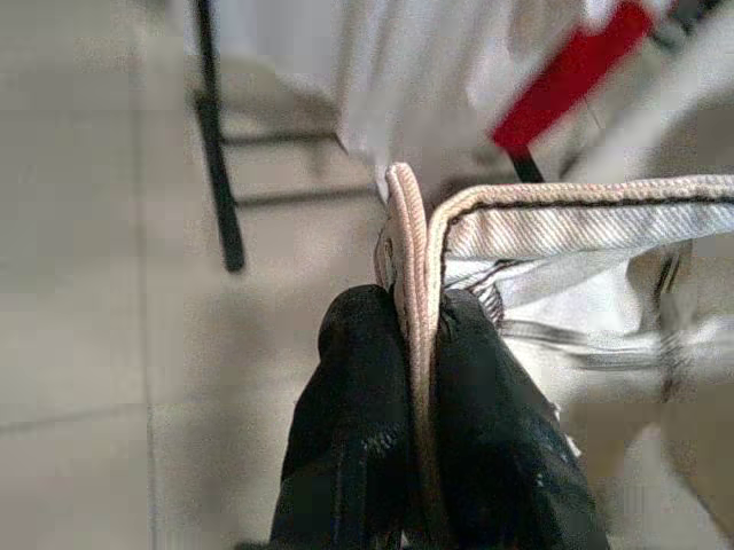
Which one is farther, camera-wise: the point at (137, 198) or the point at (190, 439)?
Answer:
the point at (137, 198)
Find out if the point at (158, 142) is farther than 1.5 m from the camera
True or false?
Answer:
false
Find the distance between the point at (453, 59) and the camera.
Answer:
0.653 m
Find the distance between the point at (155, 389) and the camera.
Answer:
0.653 m
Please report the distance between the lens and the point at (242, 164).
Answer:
0.851 m
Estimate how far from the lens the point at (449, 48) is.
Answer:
0.646 m
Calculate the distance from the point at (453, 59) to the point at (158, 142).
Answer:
0.537 m
